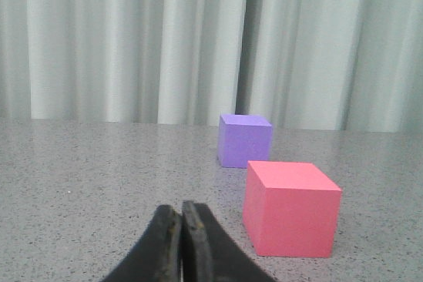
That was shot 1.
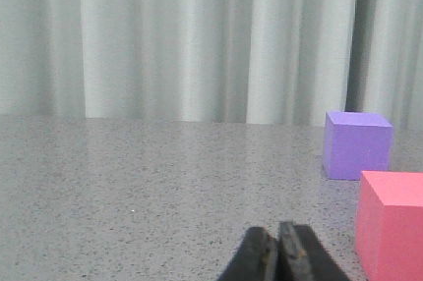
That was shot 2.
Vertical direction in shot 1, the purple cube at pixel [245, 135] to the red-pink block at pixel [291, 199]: down.
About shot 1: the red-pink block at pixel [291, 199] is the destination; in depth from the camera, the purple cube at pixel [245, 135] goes closer
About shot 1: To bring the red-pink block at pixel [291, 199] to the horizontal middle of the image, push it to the left.
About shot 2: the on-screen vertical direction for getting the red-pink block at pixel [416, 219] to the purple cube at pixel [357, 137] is up
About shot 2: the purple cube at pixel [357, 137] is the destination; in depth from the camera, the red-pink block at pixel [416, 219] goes farther
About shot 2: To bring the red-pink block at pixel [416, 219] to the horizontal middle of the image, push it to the left.
